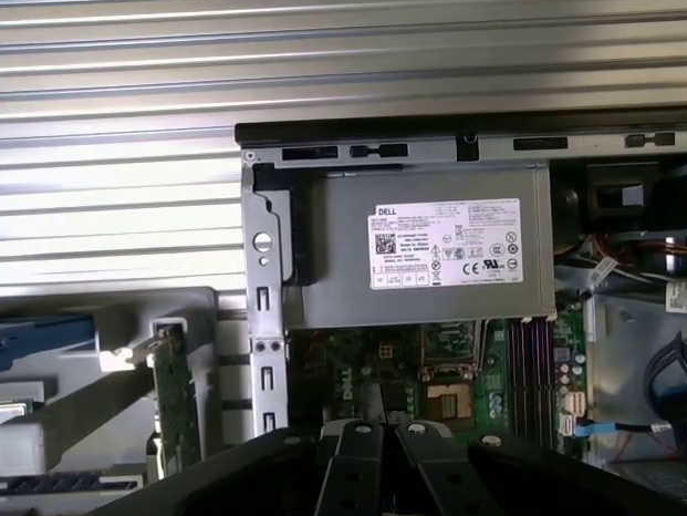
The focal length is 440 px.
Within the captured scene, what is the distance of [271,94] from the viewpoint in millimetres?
377

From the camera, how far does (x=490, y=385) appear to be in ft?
1.196

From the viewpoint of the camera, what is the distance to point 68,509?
373mm

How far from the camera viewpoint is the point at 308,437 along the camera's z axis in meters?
0.110

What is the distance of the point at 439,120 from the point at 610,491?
16.9 centimetres

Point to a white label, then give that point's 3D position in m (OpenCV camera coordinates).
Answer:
[445, 244], at (0.052, -0.007, 0.222)

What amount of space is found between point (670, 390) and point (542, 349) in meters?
0.132

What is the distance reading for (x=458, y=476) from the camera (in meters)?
0.089

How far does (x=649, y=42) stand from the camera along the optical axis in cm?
36.9

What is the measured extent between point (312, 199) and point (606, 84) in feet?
1.010

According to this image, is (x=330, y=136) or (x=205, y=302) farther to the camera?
(x=205, y=302)

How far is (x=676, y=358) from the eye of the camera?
36.7cm

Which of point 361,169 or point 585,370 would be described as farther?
point 585,370

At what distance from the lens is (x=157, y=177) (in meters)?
0.379

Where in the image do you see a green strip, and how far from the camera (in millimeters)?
[174,405], 316 millimeters

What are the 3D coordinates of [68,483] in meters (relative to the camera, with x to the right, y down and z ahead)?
(-0.232, 0.190, 0.362)

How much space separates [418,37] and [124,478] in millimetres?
444

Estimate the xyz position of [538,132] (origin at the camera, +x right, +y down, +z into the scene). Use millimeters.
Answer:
(94, -61, 210)

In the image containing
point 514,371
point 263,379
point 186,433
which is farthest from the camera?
point 514,371
